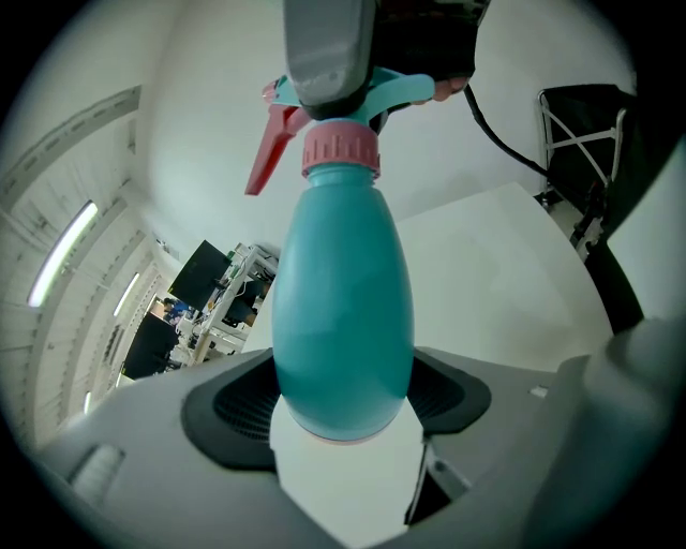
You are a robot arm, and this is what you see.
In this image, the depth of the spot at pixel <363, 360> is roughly 52mm.
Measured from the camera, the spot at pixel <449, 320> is 188mm away.
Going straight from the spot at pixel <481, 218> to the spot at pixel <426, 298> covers 188mm.
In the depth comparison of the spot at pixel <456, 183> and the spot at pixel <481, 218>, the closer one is the spot at pixel <481, 218>.
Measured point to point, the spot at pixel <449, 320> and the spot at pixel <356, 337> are 200mm apart.
